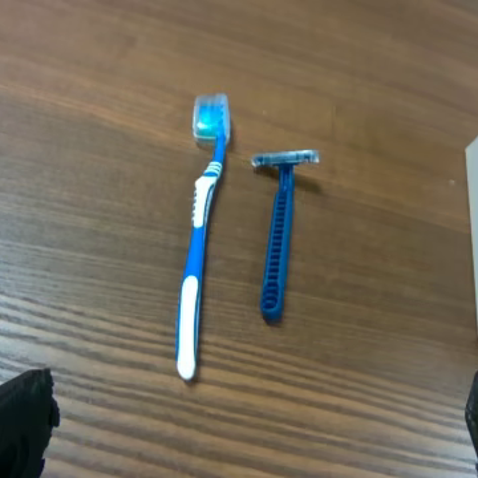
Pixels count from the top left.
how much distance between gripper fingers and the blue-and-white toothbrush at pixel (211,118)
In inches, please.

8.7 in

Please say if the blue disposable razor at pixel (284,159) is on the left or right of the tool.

Right

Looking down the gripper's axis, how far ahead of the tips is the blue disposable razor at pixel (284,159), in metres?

0.200 m

